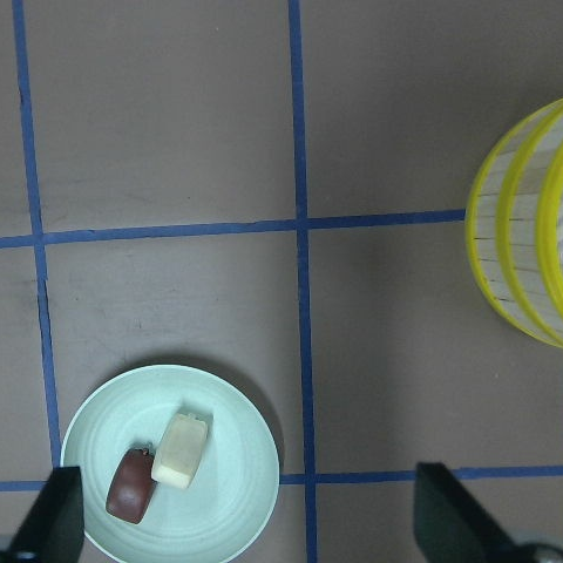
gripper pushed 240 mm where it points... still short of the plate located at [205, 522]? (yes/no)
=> Yes
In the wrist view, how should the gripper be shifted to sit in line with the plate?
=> 12 mm left, 209 mm down
